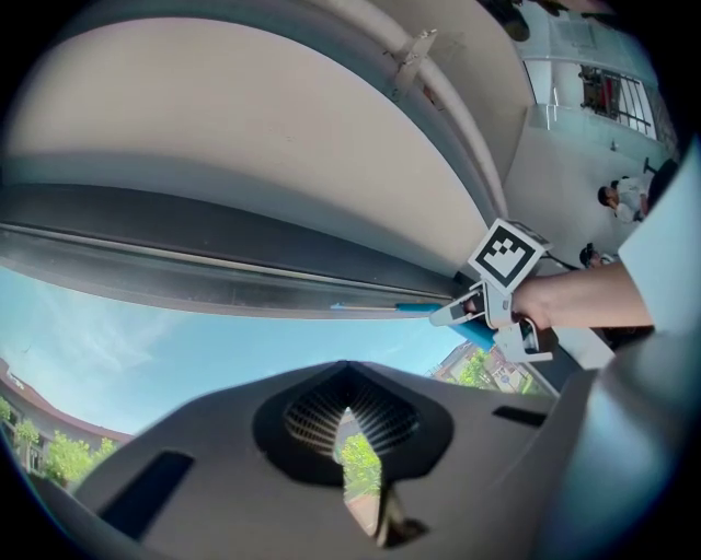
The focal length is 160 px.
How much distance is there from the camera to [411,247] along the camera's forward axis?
452mm

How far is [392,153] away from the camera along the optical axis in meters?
0.28

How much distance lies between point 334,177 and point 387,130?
0.461ft

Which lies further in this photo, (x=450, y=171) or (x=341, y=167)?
(x=450, y=171)

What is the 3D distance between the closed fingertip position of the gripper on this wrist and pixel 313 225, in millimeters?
258

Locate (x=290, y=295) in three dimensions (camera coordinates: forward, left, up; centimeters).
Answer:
(30.9, 10.9, -3.0)

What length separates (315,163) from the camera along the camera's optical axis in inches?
9.36

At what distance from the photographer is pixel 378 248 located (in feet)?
1.32

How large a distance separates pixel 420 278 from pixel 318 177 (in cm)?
42.1

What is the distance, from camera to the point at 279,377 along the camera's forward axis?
79 mm

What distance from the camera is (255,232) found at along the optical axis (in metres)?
0.24

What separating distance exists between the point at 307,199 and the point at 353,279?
0.18 meters

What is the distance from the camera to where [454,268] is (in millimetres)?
656

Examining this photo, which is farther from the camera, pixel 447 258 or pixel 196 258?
pixel 447 258

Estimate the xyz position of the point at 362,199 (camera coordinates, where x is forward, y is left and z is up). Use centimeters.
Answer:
(31.0, -2.9, 16.1)

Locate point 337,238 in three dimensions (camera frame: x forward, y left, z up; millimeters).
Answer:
(339, 20, 86)

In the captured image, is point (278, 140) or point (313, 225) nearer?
point (278, 140)

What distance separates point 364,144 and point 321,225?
17.1 centimetres

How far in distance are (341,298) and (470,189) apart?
0.99 meters

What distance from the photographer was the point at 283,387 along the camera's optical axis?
70mm

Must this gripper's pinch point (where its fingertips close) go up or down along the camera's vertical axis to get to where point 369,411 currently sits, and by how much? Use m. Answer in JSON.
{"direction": "down", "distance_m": 0.024}

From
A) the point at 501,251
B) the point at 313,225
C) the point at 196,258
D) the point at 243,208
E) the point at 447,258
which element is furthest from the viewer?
the point at 447,258

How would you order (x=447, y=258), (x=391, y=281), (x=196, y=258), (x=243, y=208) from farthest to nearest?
(x=447, y=258), (x=391, y=281), (x=243, y=208), (x=196, y=258)

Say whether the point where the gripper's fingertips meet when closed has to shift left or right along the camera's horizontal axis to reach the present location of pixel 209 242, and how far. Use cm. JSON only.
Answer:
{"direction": "left", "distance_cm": 21.2}

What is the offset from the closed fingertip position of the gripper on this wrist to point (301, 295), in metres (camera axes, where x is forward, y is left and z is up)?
(0.210, 0.098, 0.023)

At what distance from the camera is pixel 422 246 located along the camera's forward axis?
0.47m

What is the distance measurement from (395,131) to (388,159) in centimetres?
5.8
